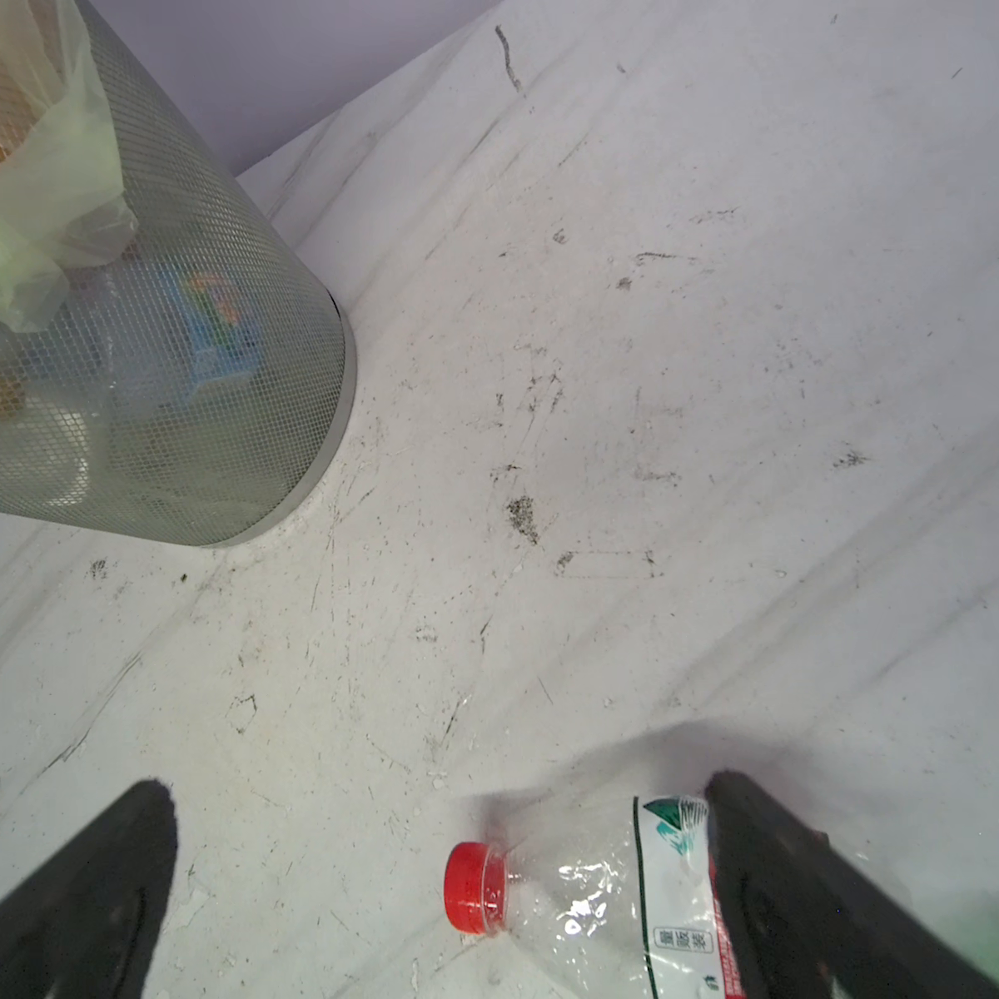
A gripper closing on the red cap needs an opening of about 27 millimeters.
